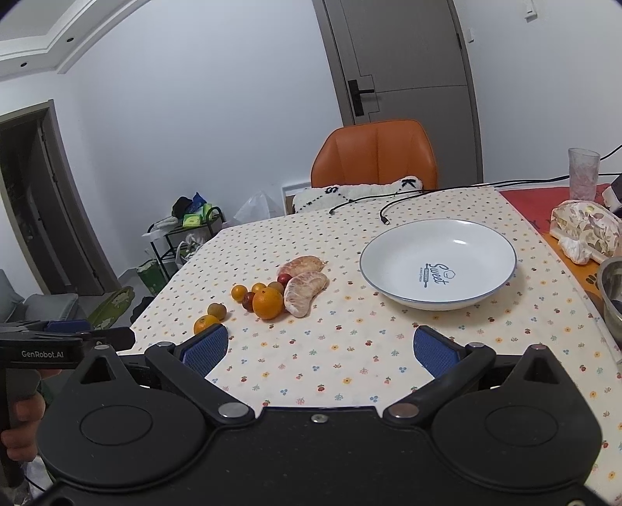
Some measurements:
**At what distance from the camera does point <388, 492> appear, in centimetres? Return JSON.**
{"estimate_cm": 3.4}

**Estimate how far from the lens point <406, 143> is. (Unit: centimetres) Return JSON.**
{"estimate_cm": 92.0}

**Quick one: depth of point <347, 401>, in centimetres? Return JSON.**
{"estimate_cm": 24.5}

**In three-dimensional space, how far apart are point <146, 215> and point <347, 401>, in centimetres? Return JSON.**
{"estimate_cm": 254.2}

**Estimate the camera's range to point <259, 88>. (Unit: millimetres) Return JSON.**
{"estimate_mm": 1638}

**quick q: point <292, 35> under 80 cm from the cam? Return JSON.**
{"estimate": false}

